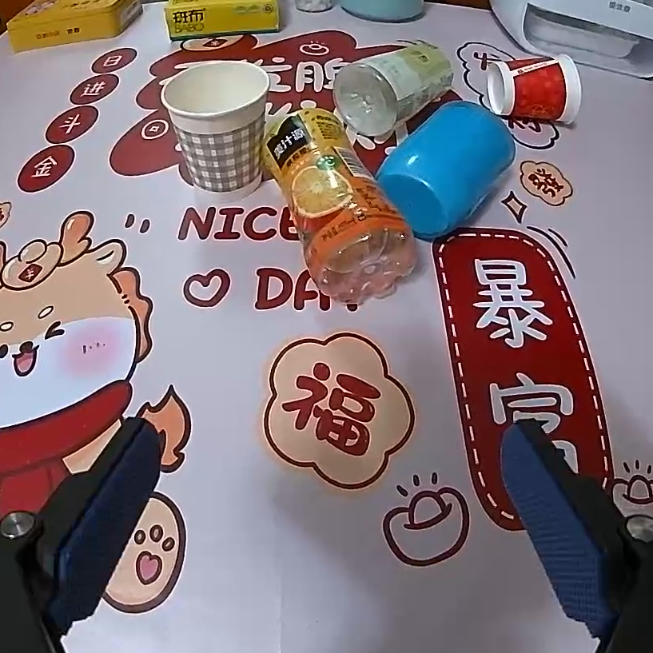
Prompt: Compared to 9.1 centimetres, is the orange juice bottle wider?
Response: no

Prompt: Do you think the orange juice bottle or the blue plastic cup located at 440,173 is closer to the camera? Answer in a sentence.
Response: From the camera's viewpoint, the closer of the orange juice bottle and the blue plastic cup located at 440,173 is the orange juice bottle.

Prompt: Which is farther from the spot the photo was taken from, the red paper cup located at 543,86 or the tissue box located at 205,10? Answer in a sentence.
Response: Of the two, the red paper cup located at 543,86 and the tissue box located at 205,10, the farther is the tissue box.

